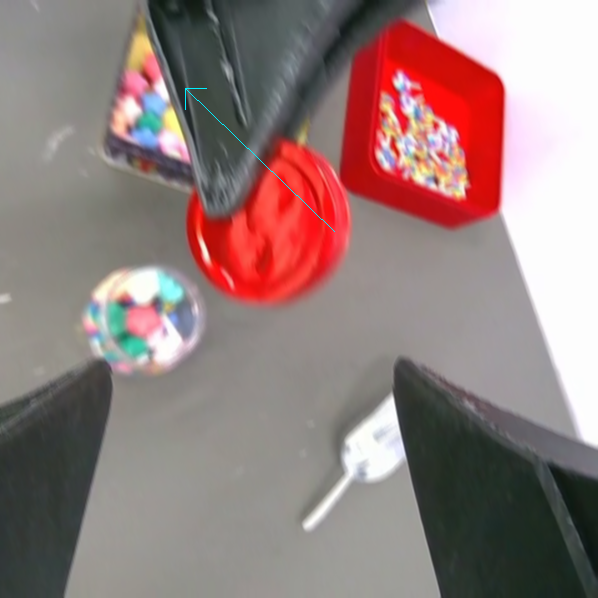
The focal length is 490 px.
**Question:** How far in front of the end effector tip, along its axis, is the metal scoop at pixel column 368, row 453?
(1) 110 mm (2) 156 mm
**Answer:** (1)

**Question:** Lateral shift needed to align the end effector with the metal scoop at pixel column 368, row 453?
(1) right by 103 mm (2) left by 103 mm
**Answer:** (1)

